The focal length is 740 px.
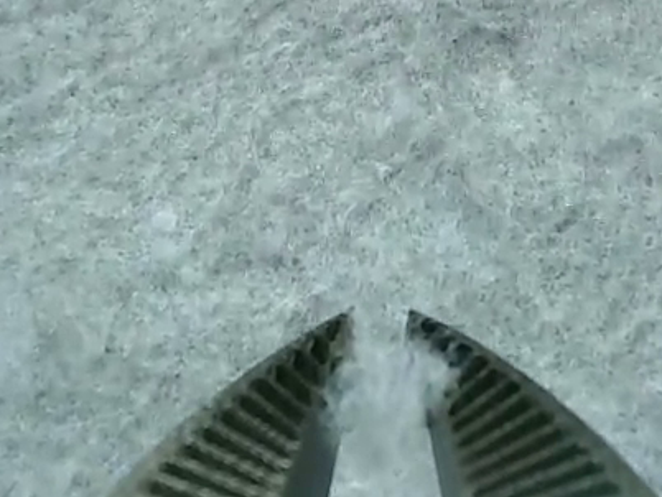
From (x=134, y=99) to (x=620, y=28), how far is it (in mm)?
125

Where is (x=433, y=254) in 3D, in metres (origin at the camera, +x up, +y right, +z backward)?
(-0.001, 0.024, -0.170)

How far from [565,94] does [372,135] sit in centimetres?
4.8

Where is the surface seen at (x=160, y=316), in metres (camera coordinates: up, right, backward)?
(-0.016, -0.039, -0.176)

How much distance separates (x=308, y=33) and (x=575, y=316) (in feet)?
0.324

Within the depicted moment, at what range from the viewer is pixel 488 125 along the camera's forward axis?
0.583 feet

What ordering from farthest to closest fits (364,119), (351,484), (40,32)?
(40,32), (364,119), (351,484)

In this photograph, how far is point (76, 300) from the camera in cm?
18.0

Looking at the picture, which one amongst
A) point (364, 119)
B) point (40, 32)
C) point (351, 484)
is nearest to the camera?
point (351, 484)

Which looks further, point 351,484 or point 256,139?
point 256,139

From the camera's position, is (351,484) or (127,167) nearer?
(351,484)

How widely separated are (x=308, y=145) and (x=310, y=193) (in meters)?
0.013

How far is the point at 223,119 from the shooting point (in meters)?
0.190

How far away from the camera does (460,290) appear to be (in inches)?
6.54

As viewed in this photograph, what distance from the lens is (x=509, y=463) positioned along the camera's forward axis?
95 mm

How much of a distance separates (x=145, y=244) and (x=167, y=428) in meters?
0.044

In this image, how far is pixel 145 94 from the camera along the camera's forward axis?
0.196 m

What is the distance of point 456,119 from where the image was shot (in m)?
0.180

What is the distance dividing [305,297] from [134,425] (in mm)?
46

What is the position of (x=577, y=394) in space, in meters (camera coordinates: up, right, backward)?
(-0.031, 0.052, -0.155)

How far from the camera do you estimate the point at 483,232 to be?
0.557 feet

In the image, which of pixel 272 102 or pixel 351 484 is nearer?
pixel 351 484

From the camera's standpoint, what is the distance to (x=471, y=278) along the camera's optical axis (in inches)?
6.56
